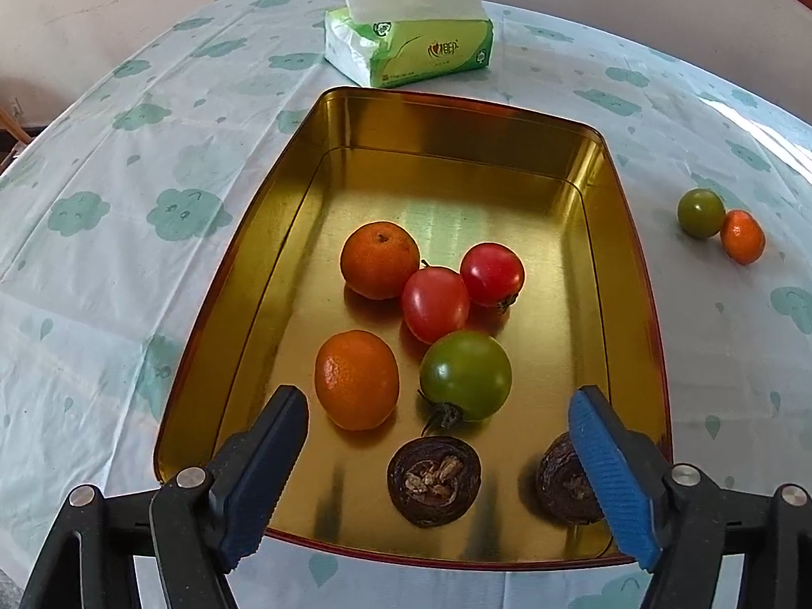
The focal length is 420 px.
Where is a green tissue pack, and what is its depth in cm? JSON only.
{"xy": [407, 35], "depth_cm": 30.0}
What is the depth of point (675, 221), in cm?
27.2
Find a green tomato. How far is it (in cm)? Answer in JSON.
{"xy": [464, 374], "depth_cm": 15.4}
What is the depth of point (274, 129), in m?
0.28
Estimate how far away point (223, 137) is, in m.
0.27
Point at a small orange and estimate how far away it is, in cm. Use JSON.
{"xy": [742, 237], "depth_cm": 23.7}
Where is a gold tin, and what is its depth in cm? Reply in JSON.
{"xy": [373, 124], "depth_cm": 25.3}
